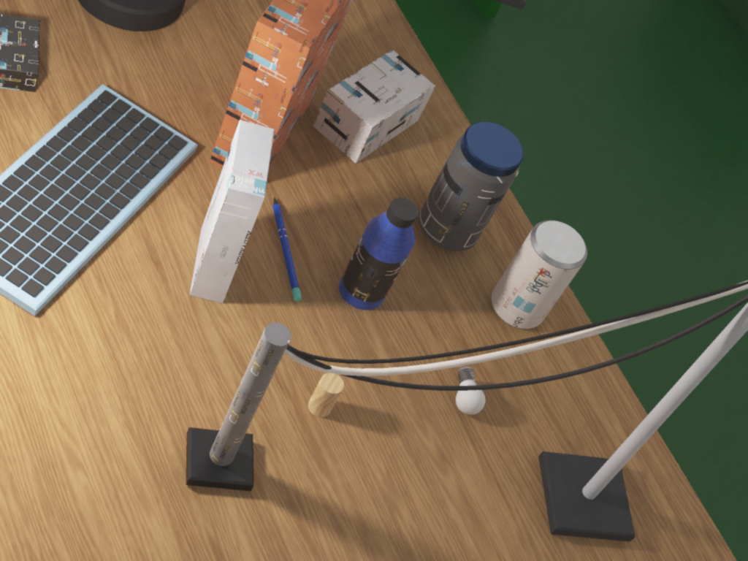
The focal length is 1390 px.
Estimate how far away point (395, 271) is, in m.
1.46
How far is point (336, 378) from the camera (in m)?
1.38
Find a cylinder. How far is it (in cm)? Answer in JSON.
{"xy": [326, 394], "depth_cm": 137.6}
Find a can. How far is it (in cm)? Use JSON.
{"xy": [538, 274], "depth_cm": 148.8}
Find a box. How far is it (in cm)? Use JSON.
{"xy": [373, 106], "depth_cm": 161.3}
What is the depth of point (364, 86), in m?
1.63
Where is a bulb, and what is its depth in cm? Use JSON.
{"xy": [469, 398], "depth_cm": 144.5}
